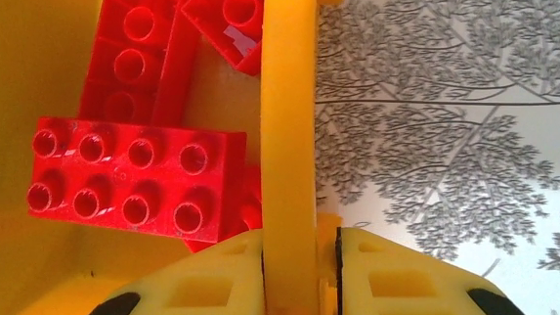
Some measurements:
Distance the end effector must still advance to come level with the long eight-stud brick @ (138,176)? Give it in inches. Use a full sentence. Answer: The gripper's remaining advance to be level with the long eight-stud brick @ (138,176) is 0.9 in.
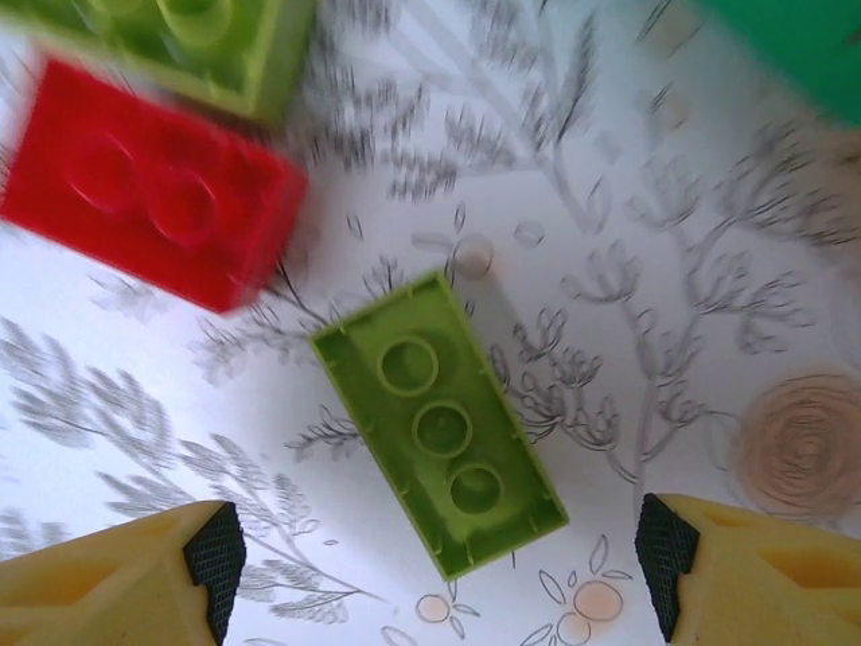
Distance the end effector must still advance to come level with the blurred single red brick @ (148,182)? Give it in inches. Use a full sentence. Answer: The gripper's remaining advance to be level with the blurred single red brick @ (148,182) is 1.2 in.
